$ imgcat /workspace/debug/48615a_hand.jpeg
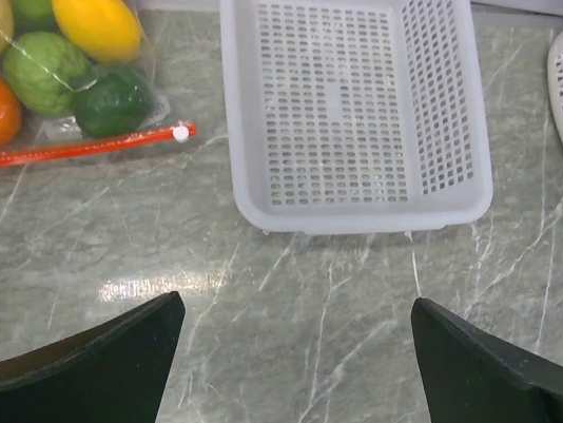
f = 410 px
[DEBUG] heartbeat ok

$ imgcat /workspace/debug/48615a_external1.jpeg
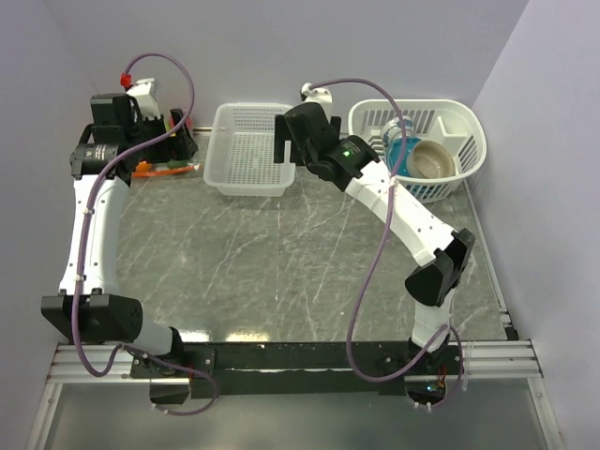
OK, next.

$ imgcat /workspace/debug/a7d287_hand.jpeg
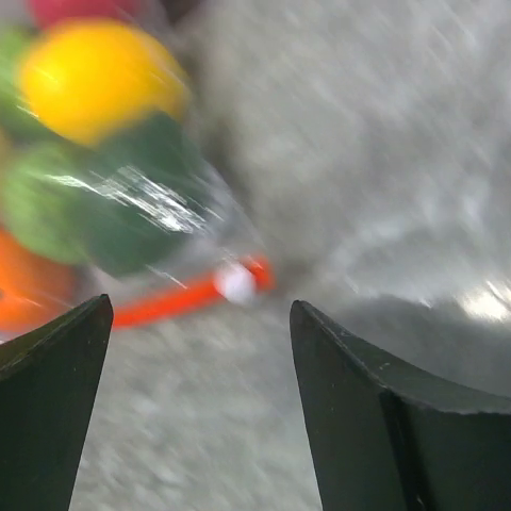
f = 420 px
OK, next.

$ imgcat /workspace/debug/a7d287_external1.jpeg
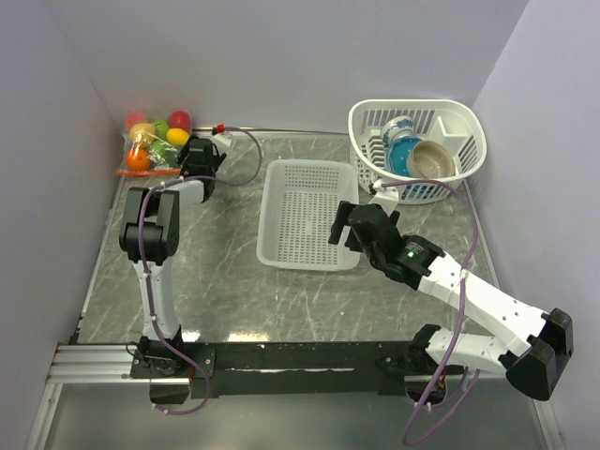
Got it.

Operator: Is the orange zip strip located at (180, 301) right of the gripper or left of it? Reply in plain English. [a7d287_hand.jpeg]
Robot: Left.
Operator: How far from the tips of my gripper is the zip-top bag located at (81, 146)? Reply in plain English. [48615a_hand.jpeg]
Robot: 36.4 centimetres away.
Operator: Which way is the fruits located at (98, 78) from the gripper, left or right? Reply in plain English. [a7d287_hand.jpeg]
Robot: Left, that's it.
